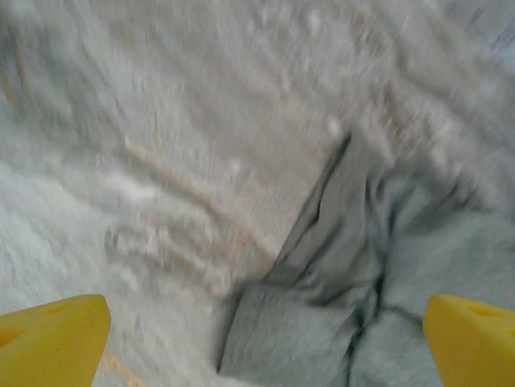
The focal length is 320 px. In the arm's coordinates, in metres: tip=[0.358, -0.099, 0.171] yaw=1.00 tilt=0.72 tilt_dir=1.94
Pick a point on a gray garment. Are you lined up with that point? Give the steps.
Gray garment: at (385, 237)
Going straight down, the gripper lands at: (168, 264)
Gap right in the image ≈ 0.215 m
Gap up in the image ≈ 0.017 m
Image right, in the arm's axes = (cos(yaw), sin(yaw)) = (cos(1.00), sin(1.00)) = (0.540, 0.841)
Image up, in the arm's axes = (-sin(yaw), cos(yaw)) = (-0.841, 0.540)
Move = gap right × image right + gap up × image up = 0.215 × (0.540, 0.841) + 0.017 × (-0.841, 0.540) = (0.102, 0.190) m
Goal = tip + move = (0.358, -0.099) + (0.102, 0.190) = (0.460, 0.091) m
Distance to move = √(0.102² + 0.190²) = 0.216 m
Lined up (within 0.02 m)? 0.216 ≥ 0.02, so no
